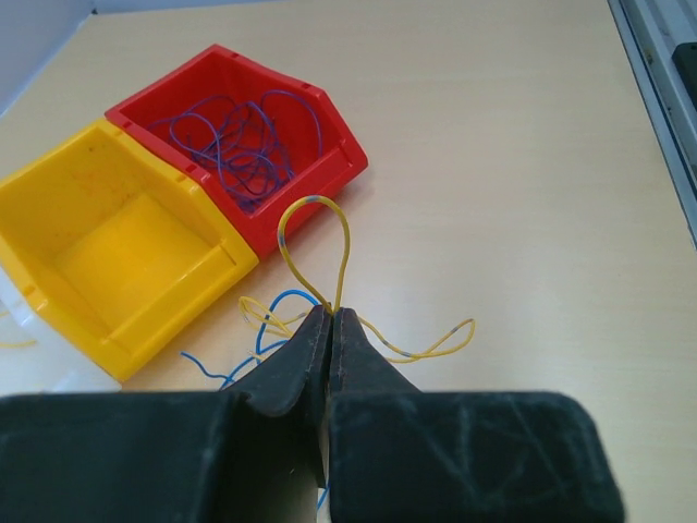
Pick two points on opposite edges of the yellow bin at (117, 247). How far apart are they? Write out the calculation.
True span ≈ 12.2 cm
Edges: (33, 308), (184, 174)
Span in pixels = √((184 − 33)² + (308 − 174)²) = 202 px
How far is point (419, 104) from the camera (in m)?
0.422
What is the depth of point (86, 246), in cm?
37.1
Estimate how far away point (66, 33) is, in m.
0.610
